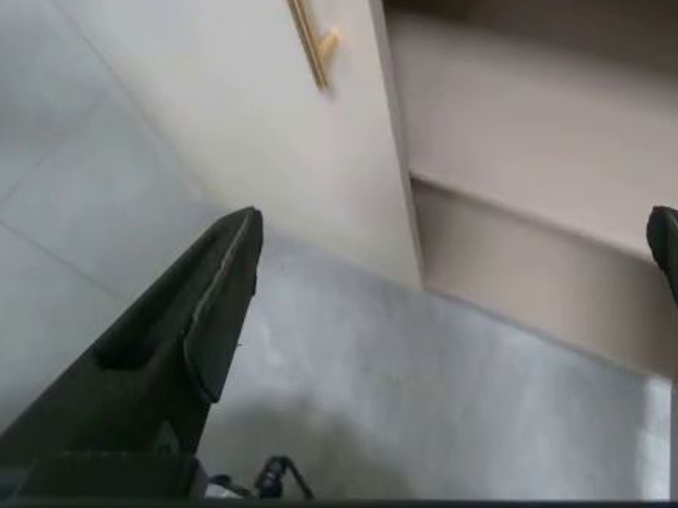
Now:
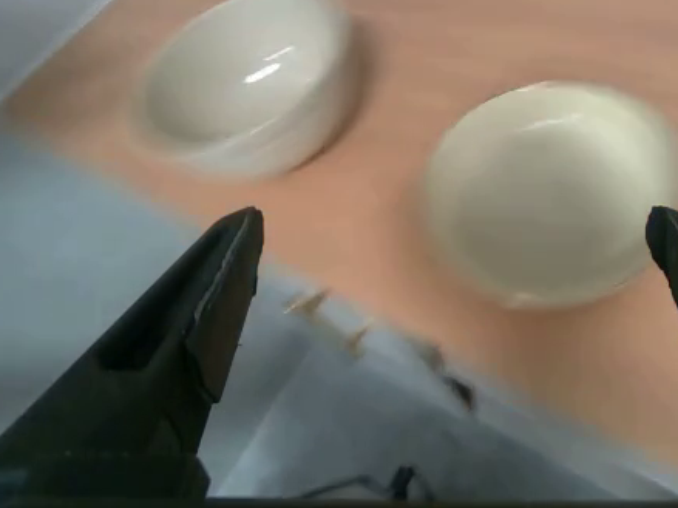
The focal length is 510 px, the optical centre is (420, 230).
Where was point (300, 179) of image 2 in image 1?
out of view
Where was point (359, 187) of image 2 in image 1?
out of view
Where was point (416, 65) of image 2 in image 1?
out of view
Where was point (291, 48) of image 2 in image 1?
out of view
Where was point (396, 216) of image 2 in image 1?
out of view
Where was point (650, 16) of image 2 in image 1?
out of view
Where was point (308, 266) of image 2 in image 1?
out of view
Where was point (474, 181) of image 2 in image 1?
out of view
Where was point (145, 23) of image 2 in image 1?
out of view
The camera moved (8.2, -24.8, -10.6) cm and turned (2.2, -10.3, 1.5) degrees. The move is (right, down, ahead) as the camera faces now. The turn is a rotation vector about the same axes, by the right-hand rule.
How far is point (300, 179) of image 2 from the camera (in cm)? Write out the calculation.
Match in image 1: out of view, so can't triangulate
Depth by eye ≈ 35.6 cm
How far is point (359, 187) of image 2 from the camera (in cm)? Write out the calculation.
Match in image 1: out of view, so can't triangulate
Depth by eye ≈ 33.5 cm
